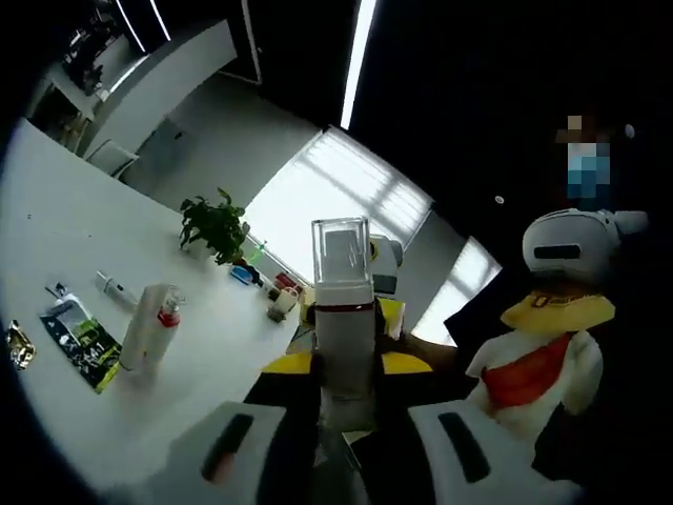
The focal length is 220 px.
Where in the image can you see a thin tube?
(113,289)

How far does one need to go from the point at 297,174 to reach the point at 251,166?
0.593m

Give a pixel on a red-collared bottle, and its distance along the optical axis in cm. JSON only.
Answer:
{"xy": [162, 322], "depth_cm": 22.6}

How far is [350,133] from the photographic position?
2.718 metres

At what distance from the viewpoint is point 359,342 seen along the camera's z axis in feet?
0.326

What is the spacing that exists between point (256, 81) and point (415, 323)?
4159 mm

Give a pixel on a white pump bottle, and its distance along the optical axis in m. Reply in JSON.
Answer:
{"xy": [342, 325], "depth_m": 0.100}

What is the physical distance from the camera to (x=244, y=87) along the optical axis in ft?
8.530

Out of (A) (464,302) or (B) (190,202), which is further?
(A) (464,302)

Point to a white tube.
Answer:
(137, 325)

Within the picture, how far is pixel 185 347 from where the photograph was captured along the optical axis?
0.367m

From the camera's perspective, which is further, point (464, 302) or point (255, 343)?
point (464, 302)

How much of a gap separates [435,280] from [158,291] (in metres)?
2.763

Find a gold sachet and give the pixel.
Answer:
[15, 345]

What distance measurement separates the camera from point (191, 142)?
2.359 m

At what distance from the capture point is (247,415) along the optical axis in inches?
2.11

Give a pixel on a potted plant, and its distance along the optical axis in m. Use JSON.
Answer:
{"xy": [215, 225], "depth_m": 0.841}

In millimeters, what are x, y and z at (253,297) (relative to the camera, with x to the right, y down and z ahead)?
(-477, 249, 1131)

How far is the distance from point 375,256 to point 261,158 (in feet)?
9.098

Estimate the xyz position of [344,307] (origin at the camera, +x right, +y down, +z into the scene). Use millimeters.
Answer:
(1, 26, 100)

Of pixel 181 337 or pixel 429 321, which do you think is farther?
pixel 429 321

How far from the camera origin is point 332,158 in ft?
8.740

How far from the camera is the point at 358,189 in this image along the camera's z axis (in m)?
2.646
